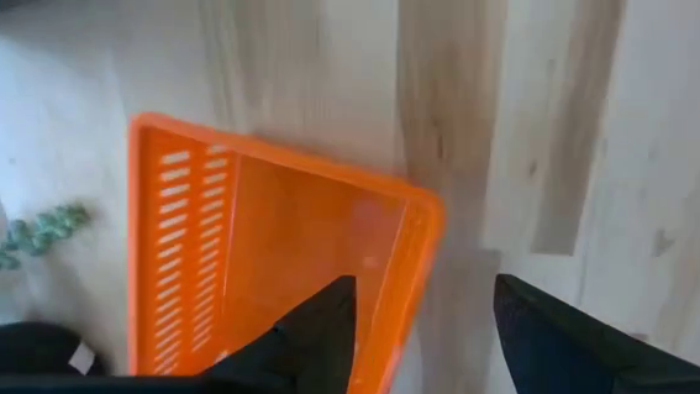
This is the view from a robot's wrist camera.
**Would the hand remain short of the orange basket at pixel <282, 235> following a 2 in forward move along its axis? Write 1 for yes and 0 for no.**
1

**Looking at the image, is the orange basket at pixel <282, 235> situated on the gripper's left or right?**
Left

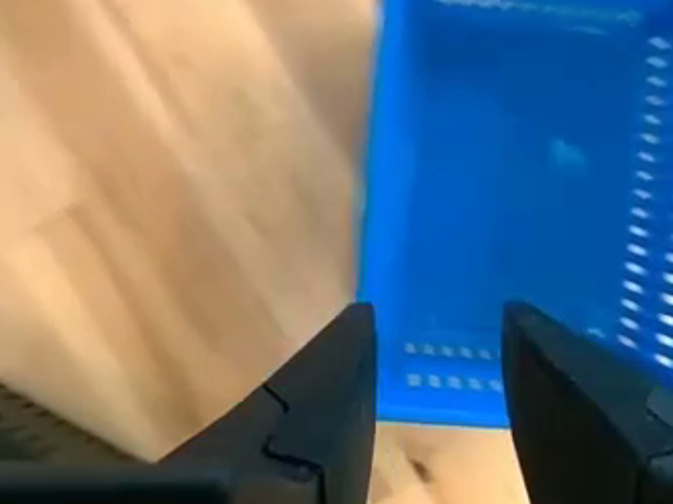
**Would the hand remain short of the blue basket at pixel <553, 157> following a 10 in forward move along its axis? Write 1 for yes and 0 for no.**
0

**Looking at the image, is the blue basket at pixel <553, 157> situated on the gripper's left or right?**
Right

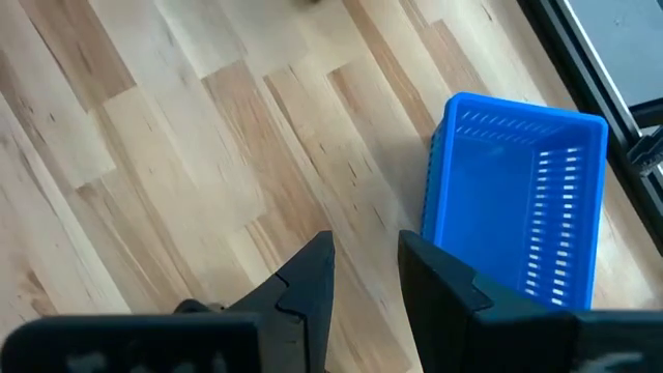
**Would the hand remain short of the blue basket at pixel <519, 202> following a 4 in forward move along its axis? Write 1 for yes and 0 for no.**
1

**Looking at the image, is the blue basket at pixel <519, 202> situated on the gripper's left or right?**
Right

